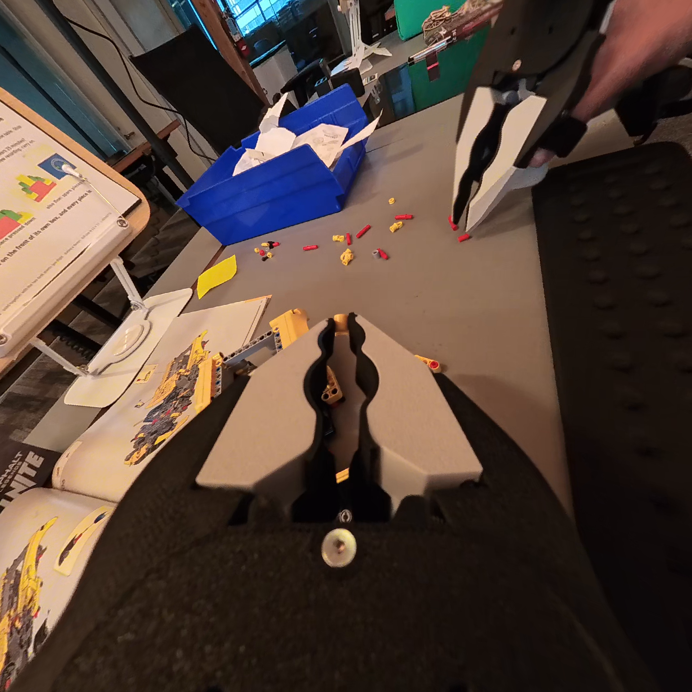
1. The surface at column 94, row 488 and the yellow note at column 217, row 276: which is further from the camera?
the yellow note at column 217, row 276
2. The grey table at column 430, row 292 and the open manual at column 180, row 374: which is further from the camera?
the open manual
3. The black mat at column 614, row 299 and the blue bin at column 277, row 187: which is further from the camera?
the blue bin
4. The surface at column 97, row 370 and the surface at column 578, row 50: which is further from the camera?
the surface at column 97, row 370
